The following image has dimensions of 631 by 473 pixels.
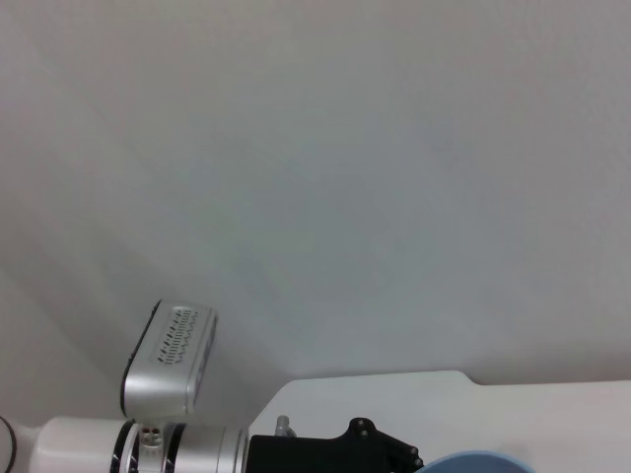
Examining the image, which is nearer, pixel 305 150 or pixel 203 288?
pixel 305 150

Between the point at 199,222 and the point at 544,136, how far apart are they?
46.0 centimetres

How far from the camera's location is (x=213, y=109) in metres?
0.587

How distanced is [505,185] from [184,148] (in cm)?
35.9

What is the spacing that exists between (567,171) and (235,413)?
851 mm

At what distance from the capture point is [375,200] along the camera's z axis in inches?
22.06

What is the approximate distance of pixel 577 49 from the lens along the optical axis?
36.1 cm

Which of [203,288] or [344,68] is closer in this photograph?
[344,68]

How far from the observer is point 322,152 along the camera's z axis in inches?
21.63

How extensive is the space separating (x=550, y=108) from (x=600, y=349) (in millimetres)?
255

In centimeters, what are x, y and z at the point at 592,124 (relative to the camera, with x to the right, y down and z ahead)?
(17.5, -7.4, 39.1)

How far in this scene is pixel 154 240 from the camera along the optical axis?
0.846 metres

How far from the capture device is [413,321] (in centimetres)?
65.5

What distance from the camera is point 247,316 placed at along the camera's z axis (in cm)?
85.5

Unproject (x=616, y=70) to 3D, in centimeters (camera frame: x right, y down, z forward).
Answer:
(17.5, -10.0, 35.8)

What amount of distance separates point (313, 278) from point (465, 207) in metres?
0.254

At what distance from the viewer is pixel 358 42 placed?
0.446 meters

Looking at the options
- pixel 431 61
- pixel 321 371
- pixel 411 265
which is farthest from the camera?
pixel 321 371

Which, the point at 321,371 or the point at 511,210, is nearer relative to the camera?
the point at 511,210

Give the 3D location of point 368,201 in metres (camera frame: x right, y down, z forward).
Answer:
(0.044, -0.035, 0.565)

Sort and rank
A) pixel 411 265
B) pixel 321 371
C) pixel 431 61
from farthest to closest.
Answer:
pixel 321 371 → pixel 411 265 → pixel 431 61

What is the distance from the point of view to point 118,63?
61.4 cm

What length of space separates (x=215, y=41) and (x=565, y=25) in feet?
0.964
